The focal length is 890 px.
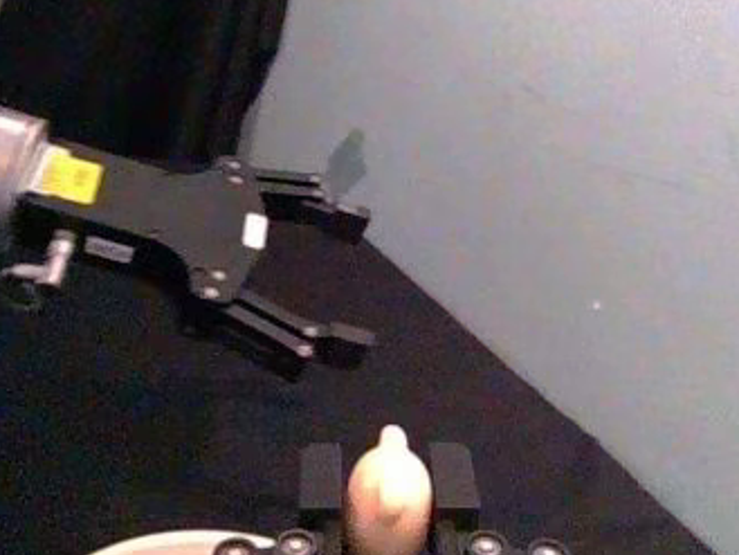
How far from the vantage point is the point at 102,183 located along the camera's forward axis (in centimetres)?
35.5

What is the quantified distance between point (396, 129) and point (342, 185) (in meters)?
0.10

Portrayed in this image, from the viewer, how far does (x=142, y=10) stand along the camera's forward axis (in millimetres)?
929

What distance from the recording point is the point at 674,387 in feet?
1.75

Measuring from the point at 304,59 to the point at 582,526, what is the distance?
600mm

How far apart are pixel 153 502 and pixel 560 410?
0.982 ft

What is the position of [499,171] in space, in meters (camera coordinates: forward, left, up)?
(0.666, -0.098, 0.081)

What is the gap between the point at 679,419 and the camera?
532mm

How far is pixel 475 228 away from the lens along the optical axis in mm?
688

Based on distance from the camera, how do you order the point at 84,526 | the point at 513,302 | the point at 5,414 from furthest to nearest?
1. the point at 513,302
2. the point at 5,414
3. the point at 84,526

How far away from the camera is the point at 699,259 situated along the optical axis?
0.52 metres

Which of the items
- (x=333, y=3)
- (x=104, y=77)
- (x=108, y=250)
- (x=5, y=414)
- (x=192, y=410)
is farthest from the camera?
(x=104, y=77)

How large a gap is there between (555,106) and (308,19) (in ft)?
1.29

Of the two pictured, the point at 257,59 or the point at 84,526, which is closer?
the point at 84,526

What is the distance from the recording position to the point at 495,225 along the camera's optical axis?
0.67m

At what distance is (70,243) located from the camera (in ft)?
1.12

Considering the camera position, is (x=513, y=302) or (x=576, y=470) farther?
(x=513, y=302)

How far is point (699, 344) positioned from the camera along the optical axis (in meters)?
0.52

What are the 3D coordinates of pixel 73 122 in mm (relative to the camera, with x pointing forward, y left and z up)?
(942, 323, 169)

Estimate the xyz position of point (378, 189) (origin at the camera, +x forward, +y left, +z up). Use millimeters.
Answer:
(801, -8, 81)

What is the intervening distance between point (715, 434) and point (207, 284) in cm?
32.0

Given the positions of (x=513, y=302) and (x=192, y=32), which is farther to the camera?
(x=192, y=32)

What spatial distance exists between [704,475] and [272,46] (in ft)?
2.16
